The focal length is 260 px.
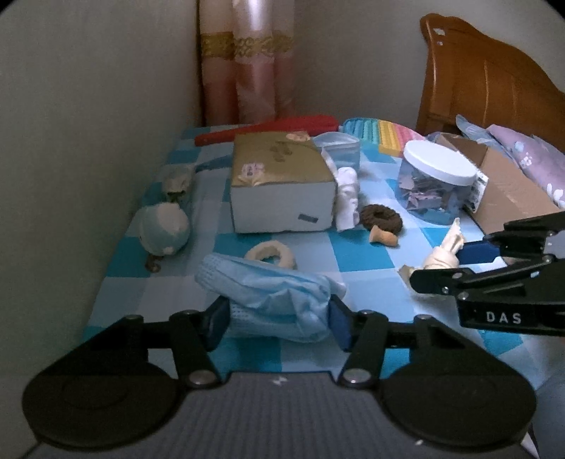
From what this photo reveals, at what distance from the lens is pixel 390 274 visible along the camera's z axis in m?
0.224

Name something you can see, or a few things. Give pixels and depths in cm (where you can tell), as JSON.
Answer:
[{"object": "cream ring", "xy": [272, 252]}, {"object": "crumpled blue face mask", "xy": [275, 300], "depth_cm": 14.0}, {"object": "gold-topped tissue box", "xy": [283, 184], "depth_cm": 22.5}, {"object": "blue checked counter", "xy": [357, 251], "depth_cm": 24.7}]

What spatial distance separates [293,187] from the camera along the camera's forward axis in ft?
0.749

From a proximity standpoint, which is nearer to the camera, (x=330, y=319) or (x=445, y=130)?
(x=330, y=319)

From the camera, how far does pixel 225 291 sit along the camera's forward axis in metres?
0.146

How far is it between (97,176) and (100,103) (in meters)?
0.074

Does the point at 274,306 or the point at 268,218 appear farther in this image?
the point at 268,218

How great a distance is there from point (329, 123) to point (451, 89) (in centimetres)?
92.9

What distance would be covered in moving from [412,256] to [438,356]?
202 millimetres

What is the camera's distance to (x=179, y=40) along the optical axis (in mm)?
381

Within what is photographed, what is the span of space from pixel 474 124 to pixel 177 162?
126.9cm

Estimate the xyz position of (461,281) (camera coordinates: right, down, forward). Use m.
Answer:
(0.108, 0.026, 0.129)

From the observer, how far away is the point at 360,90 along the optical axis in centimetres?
108.2

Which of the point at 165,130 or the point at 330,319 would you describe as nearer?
the point at 330,319

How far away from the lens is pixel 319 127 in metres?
0.481

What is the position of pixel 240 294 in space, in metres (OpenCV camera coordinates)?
(-0.022, 0.032, 0.144)

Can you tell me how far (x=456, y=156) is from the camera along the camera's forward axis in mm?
280

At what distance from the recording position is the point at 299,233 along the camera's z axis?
0.868 ft
